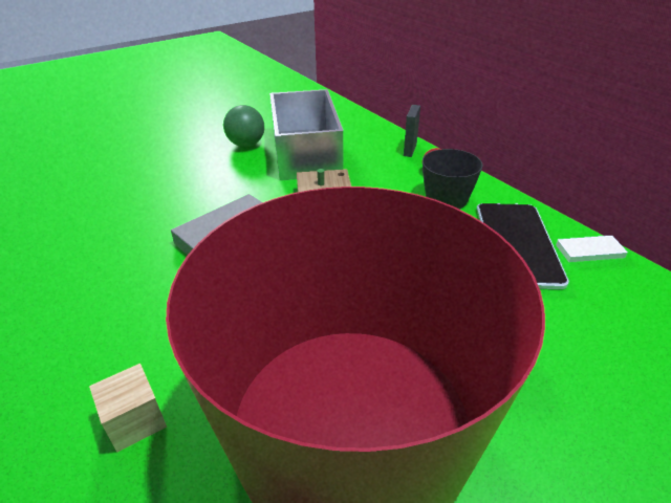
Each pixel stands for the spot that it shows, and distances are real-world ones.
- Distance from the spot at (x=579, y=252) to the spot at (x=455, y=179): 17 centimeters
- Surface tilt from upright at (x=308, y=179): 90 degrees
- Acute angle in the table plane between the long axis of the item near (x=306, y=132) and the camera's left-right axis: 81 degrees
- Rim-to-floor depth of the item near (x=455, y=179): 5 centimeters
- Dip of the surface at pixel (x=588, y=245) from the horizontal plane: 0 degrees
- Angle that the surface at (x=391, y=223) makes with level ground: 84 degrees
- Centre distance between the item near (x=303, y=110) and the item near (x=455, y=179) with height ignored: 25 centimeters
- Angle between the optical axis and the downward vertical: 52 degrees
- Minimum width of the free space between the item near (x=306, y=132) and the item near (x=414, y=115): 10 centimeters
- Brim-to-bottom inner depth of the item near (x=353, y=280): 16 centimeters
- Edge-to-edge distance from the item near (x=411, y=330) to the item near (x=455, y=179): 23 centimeters
